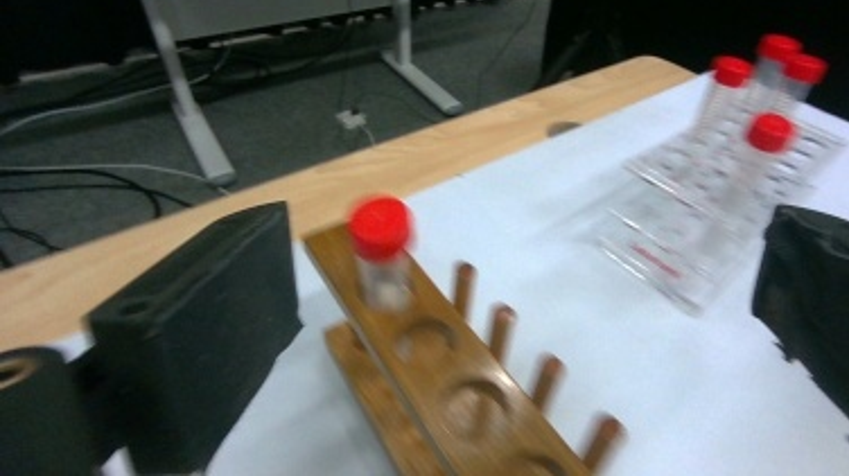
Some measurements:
1. need width of the red cap located at <380, 222>
2 centimeters
